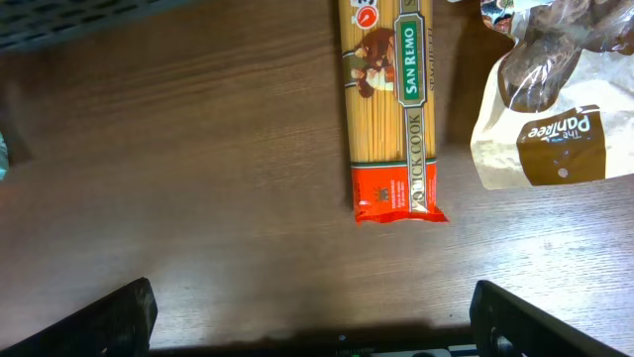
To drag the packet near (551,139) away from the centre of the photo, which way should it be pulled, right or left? Right
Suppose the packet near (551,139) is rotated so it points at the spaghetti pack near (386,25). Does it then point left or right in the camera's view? Left
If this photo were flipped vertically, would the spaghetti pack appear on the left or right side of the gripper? Right
